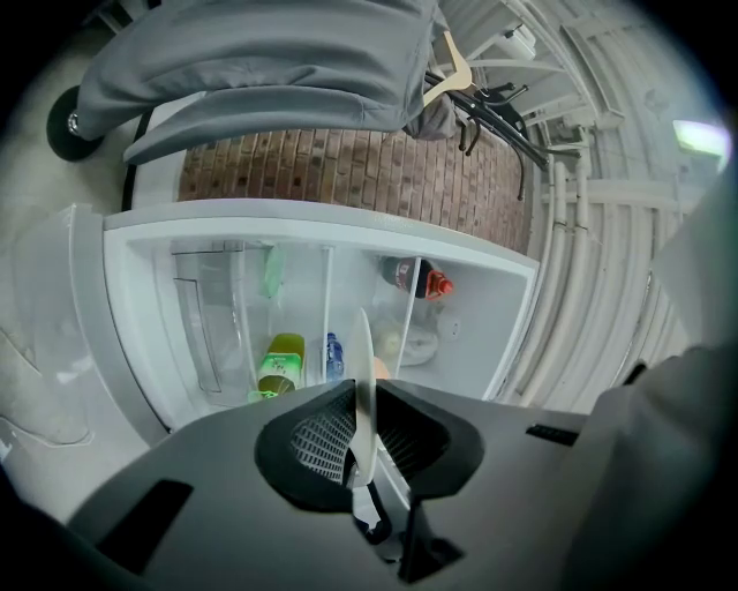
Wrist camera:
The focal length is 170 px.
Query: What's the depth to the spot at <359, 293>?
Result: 66.3 centimetres, roughly.
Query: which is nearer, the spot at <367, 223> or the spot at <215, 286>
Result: The spot at <367, 223> is the nearer one.
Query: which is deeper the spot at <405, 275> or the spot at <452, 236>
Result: The spot at <405, 275> sits farther back.
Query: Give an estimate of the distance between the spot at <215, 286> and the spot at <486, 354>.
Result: Close to 64.4 centimetres.
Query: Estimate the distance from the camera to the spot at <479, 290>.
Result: The depth is 44.1 centimetres.
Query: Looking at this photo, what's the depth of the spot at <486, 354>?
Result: The camera is 40.7 centimetres from the spot at <486, 354>.
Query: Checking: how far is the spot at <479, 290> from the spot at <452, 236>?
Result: Straight line: 29.9 centimetres.
